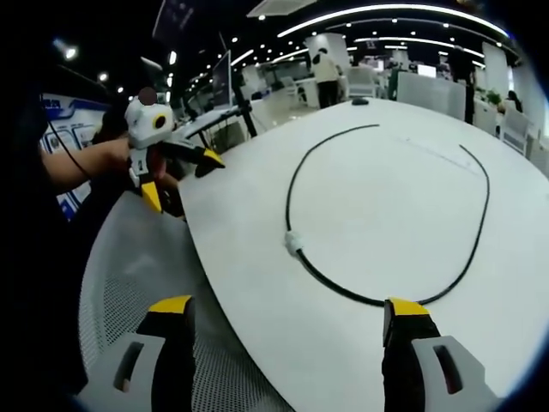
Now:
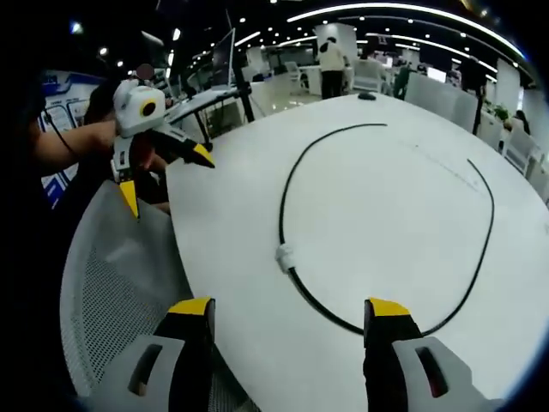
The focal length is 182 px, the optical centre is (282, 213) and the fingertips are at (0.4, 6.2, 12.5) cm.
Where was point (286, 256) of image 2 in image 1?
[293, 240]
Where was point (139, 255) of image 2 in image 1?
[157, 264]
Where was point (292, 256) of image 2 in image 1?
[299, 239]
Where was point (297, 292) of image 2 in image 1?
[305, 270]
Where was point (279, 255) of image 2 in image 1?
[287, 240]
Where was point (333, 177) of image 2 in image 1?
[332, 174]
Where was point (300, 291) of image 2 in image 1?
[308, 269]
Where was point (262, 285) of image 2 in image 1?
[273, 268]
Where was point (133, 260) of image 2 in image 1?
[152, 271]
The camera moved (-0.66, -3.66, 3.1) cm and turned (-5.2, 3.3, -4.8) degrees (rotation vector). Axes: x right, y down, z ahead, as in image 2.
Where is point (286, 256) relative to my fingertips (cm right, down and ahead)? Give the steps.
Match in image 1: (293, 240)
Lens distortion: small
Without the rotation = (293, 240) rotated by (5.2, -3.3, 4.8) degrees = (281, 224)
Parallax in y = 224 − 256 = -32 px
Pixels from centre = 224 − 213 = 11 px
Depth = (focal length × move down − pixels from centre × move ahead) ÷ parallax = (182 × (-3.66) − 11 × 3.1) ÷ (-32) = (-666.12 − 34.1) ÷ (-32) = -700.22 ÷ (-32) = 21.9 cm
Right of the camera ≈ 0.4 cm
Down from the camera ≈ 5.4 cm
Offset = (right, down, depth) − fingertips = (0.4, 5.4, 21.9) − (0.4, 6.2, 12.5) = (0.0, -0.8, 9.4) cm
If I closed now, would that point be between the fingertips? no
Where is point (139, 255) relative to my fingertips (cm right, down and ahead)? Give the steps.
Match in image 1: (157, 264)
Lens distortion: too large to triangulate
Estimated depth ≈ 21.6 cm
Right of the camera ≈ -22.7 cm
Down from the camera ≈ 6.7 cm
Offset = (right, down, depth) − fingertips = (-22.7, 6.7, 21.6) − (0.4, 6.2, 12.5) = (-23.1, 0.5, 9.1) cm
If I closed now, would that point be between the fingertips? no
